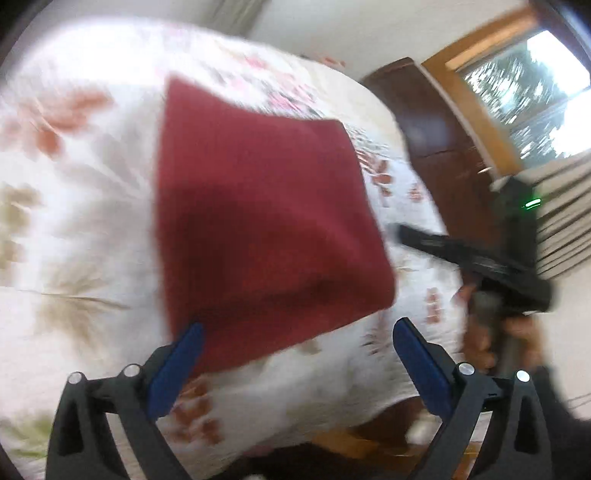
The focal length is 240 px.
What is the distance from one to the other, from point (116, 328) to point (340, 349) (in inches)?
10.89

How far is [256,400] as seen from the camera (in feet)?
0.694

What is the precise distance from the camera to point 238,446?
19.2 centimetres

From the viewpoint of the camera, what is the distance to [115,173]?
8.10 inches

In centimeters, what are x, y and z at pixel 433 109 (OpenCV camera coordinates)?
(76.1, -74.0, 99.5)

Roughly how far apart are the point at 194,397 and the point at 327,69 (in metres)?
1.311

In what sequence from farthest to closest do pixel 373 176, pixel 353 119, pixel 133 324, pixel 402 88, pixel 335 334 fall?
pixel 402 88 > pixel 353 119 > pixel 373 176 > pixel 335 334 > pixel 133 324

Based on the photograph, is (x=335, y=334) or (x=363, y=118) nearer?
(x=335, y=334)

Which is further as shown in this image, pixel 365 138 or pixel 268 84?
pixel 268 84

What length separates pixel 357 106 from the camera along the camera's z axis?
0.927 meters

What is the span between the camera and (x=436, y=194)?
3.253 feet

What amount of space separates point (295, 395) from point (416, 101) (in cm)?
147.5

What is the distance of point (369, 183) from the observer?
1.689ft

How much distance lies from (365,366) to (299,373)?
137 millimetres

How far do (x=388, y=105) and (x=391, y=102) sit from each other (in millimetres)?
28

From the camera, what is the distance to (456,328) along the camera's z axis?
0.552 m

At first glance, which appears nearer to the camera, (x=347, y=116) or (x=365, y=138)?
(x=365, y=138)

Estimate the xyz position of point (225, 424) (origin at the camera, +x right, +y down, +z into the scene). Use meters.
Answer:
(-0.077, 0.197, 0.187)

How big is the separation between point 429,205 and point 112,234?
76.9 cm

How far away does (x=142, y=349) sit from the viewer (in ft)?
0.561

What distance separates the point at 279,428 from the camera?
0.223m

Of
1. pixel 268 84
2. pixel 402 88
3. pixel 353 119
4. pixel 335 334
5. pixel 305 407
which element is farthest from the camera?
pixel 402 88

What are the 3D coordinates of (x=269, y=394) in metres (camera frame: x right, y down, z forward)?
(-0.029, 0.173, 0.222)
